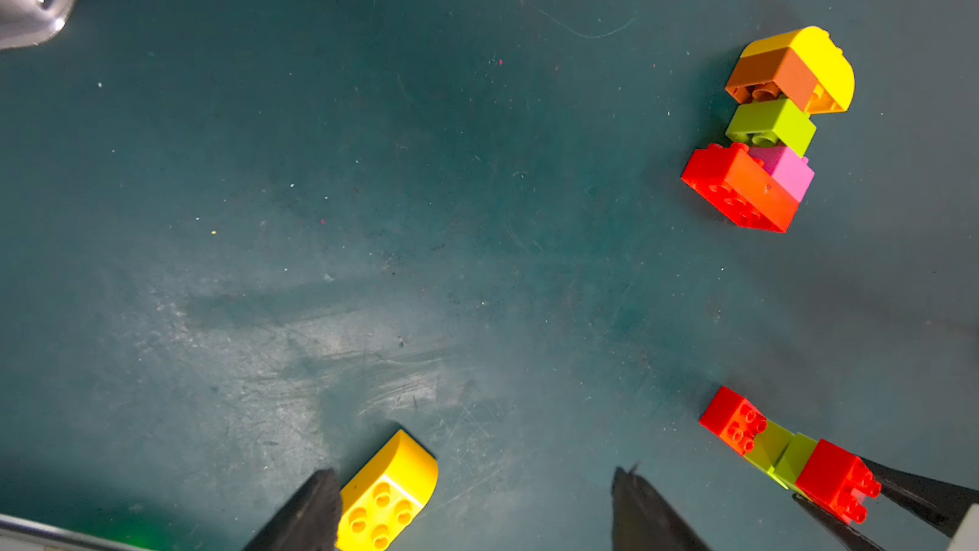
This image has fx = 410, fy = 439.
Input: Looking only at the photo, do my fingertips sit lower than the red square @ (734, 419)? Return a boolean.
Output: true
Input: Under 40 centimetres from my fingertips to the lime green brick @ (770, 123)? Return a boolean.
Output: true
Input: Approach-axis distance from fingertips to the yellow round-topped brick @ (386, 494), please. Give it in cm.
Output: 7.0 centimetres
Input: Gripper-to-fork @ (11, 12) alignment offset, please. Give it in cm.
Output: left: 16.5 centimetres, then up: 9.9 centimetres
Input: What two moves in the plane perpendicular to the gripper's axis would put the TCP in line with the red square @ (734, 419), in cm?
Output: right: 17.7 centimetres, then down: 12.7 centimetres
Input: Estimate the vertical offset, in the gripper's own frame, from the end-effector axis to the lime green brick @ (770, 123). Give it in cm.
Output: up: 5.4 centimetres
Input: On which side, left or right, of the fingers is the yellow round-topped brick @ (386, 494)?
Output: left
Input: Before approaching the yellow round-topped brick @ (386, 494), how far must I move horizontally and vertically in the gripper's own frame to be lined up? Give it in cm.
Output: left: 4.6 centimetres, then down: 9.7 centimetres
